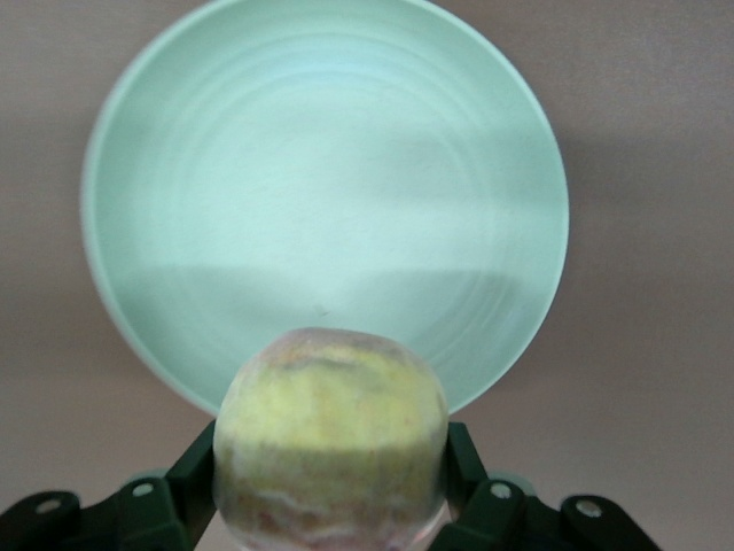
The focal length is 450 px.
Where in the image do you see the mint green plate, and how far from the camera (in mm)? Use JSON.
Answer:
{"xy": [323, 138], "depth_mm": 215}

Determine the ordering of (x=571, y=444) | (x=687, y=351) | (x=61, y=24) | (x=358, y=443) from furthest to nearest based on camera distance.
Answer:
1. (x=571, y=444)
2. (x=687, y=351)
3. (x=61, y=24)
4. (x=358, y=443)

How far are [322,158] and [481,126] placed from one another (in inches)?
3.06

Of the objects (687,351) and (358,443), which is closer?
(358,443)

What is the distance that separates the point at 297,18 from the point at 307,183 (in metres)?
0.072

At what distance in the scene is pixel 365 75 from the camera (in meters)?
0.204

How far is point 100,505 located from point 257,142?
161 millimetres

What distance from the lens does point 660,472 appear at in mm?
299

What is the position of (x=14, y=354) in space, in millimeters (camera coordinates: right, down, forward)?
(-209, 45, 259)

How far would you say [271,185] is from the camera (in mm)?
223

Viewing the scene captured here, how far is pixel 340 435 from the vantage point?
12.2 centimetres

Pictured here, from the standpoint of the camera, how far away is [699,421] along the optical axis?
285 millimetres

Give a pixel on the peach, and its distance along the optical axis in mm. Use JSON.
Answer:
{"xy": [330, 434], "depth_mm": 122}

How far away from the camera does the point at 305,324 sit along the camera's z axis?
0.251m

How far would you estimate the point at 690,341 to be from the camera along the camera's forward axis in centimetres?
26.3

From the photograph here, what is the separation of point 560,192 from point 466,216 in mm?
46

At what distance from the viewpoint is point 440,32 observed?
0.189 m

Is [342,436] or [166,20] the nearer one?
[342,436]

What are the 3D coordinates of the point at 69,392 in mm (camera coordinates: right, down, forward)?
(-184, 70, 269)
